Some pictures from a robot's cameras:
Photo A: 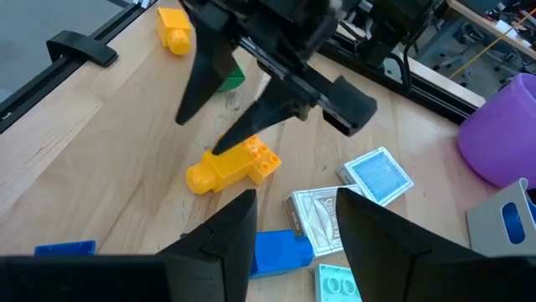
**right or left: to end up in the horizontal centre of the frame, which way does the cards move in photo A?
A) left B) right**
A

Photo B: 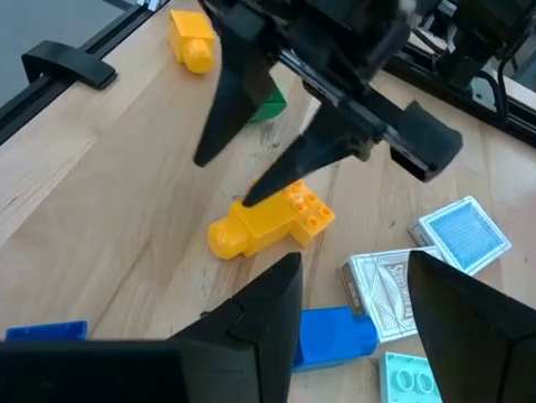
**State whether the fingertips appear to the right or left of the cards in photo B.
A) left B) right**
A

